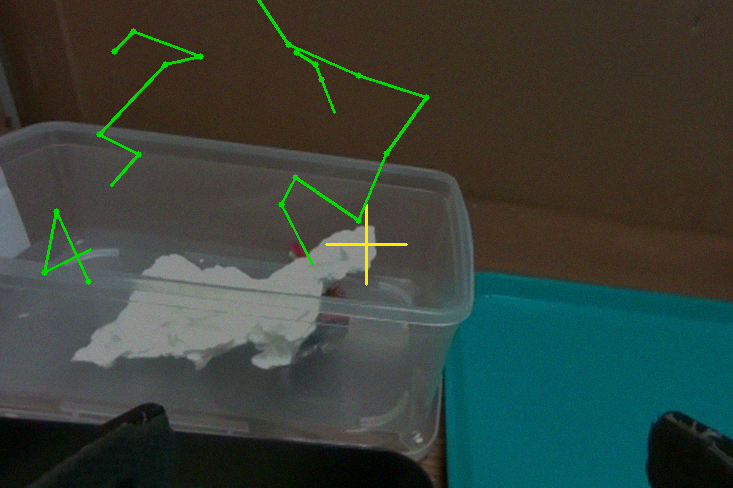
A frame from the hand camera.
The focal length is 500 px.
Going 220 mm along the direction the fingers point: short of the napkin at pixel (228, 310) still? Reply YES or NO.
NO.
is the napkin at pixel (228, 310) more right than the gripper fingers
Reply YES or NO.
NO.
